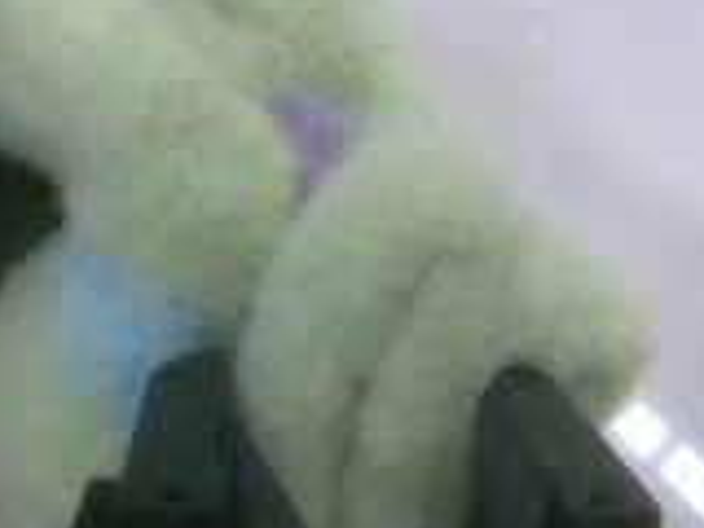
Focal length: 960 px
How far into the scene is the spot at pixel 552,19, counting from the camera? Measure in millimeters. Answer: 185 mm
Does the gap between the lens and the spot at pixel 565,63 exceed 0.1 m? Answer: Yes
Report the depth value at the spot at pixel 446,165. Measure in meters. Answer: 0.086 m
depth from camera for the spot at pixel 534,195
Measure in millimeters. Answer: 173 mm
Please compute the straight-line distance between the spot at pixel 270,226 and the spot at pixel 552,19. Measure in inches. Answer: 4.4 in
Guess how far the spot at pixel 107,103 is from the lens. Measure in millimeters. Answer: 103 mm
